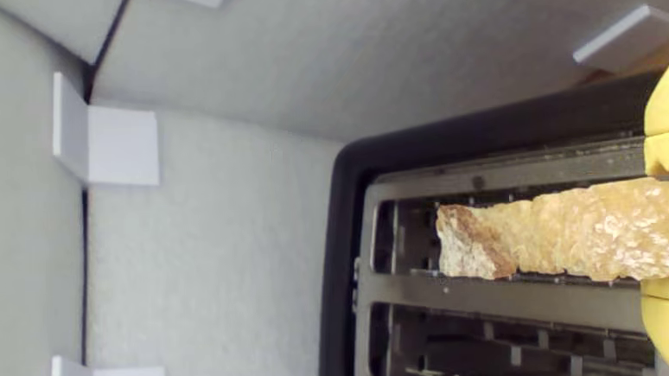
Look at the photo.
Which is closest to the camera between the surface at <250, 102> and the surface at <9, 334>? The surface at <9, 334>.
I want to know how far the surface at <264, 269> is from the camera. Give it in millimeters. Roughly 588 millimetres.
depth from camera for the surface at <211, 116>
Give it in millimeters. Roughly 620 millimetres.
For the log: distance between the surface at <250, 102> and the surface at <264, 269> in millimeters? Roughly 160 millimetres.
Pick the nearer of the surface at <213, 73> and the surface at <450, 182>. The surface at <450, 182>.
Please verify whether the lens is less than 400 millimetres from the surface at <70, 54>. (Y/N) N.
